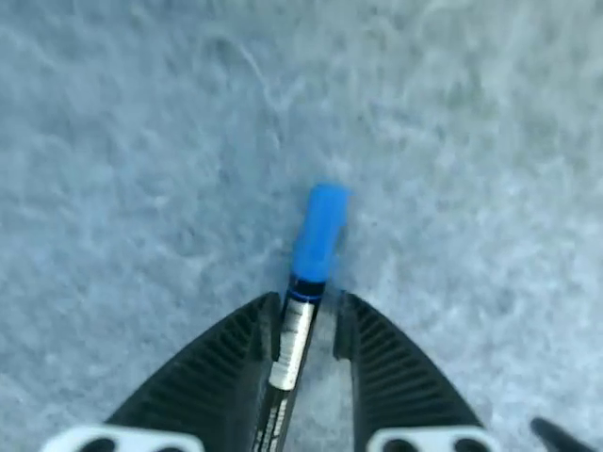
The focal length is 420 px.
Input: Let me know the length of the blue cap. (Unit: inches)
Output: 1.1
